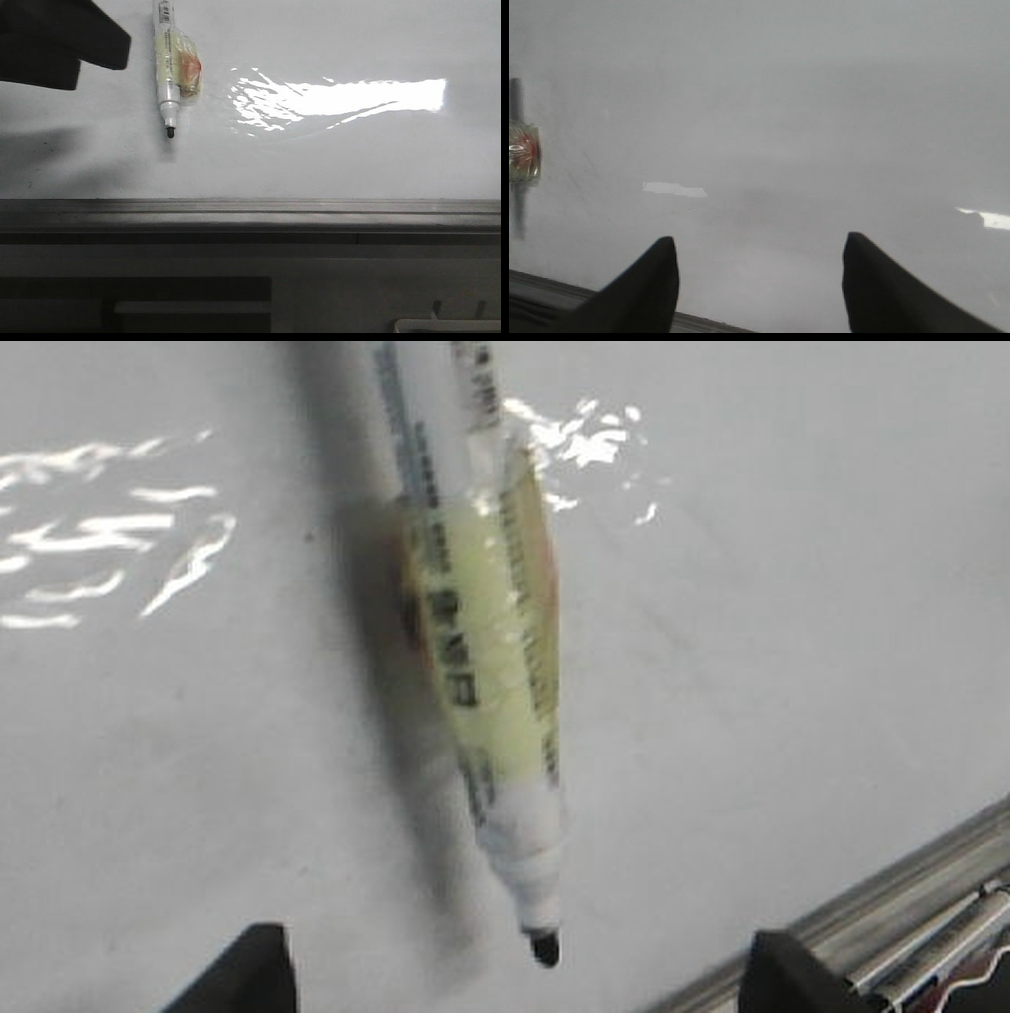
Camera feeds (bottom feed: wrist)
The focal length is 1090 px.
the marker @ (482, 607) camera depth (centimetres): 15.7
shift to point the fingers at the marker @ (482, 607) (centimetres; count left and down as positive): 0.5, -2.8
